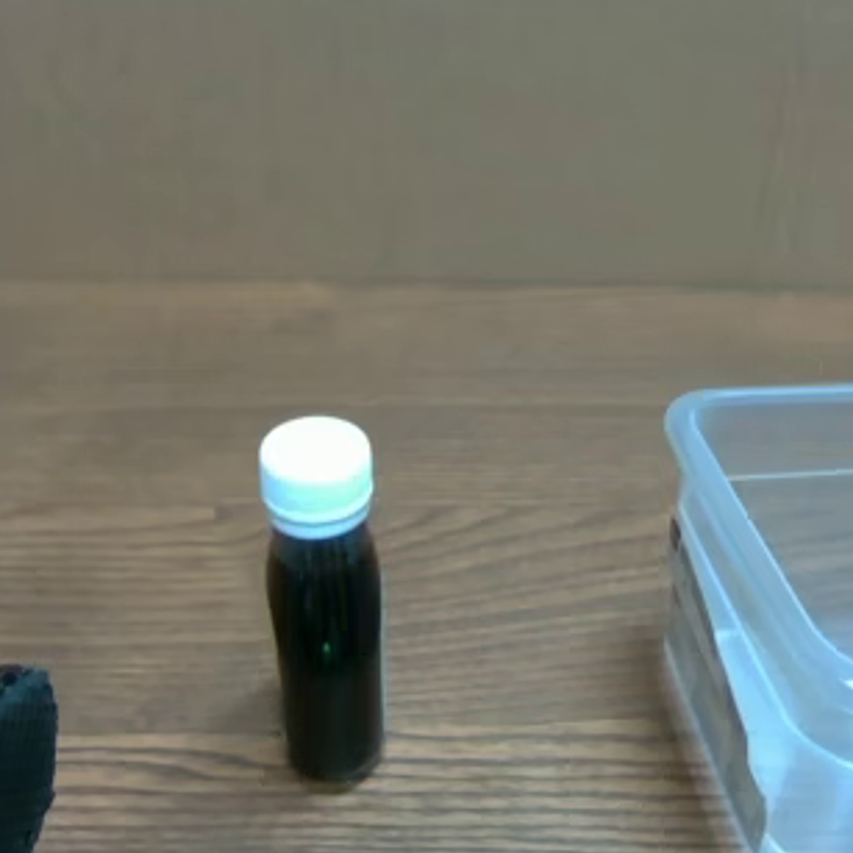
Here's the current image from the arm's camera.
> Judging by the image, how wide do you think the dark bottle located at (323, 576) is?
30 mm
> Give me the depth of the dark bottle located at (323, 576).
239 mm
